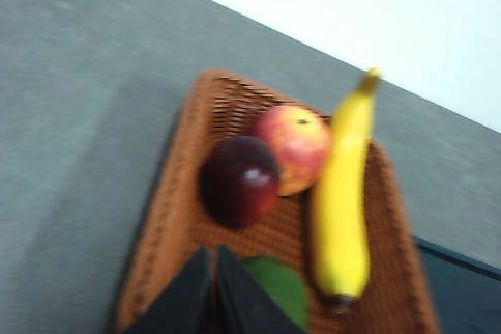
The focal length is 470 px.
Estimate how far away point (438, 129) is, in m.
0.72
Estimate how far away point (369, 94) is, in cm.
40.8
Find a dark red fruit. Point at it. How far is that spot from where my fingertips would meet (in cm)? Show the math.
Where the fingertips would meet: at (217, 260), depth ≈ 12.3 cm
Dark red fruit: at (239, 174), depth ≈ 33.6 cm
Ahead = object depth - fingertip depth = 33.6 - 12.3 = 21.3 cm
Right of the fingertips ≈ 1.7 cm
Down from the fingertips ≈ -1.0 cm
Straight-line distance = √(ahead² + right² + down²) = √(21.3² + 1.7² + (-1.0)²) = 21.4 cm
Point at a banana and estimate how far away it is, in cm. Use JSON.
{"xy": [337, 245], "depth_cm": 34.8}
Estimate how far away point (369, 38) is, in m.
0.73
